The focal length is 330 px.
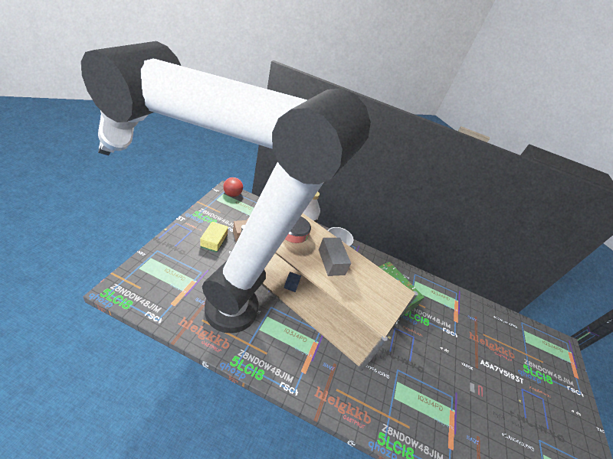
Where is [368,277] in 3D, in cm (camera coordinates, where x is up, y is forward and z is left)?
(-12.6, 86.3, -16.3)

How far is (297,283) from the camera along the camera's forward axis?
94.1 cm

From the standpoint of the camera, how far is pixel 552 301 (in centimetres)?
234.9

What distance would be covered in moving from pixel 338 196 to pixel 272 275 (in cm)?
63.7

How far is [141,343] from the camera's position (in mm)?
1485

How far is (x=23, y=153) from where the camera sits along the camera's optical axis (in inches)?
86.38

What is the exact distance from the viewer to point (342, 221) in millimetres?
1570

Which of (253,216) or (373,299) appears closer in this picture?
(253,216)

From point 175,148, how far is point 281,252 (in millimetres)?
2164

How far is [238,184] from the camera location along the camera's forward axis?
118.2cm

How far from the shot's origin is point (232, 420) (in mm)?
1349

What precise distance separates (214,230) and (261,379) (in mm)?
467

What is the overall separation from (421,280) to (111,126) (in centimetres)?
99.0

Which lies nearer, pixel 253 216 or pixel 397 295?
pixel 253 216

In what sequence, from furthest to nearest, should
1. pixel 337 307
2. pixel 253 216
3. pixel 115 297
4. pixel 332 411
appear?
1. pixel 337 307
2. pixel 115 297
3. pixel 332 411
4. pixel 253 216

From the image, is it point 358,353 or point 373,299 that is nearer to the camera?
point 373,299

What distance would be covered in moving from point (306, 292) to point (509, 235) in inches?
35.01

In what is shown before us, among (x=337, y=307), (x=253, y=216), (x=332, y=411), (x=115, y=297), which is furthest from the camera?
(x=337, y=307)

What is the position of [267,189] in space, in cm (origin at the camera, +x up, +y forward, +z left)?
(6.7, 54.4, 6.6)

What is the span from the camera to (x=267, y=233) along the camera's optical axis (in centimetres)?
58.9

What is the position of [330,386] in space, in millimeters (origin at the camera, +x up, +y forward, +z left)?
(-382, 793, -59)

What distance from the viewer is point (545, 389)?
926mm

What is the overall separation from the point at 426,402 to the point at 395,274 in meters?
0.366
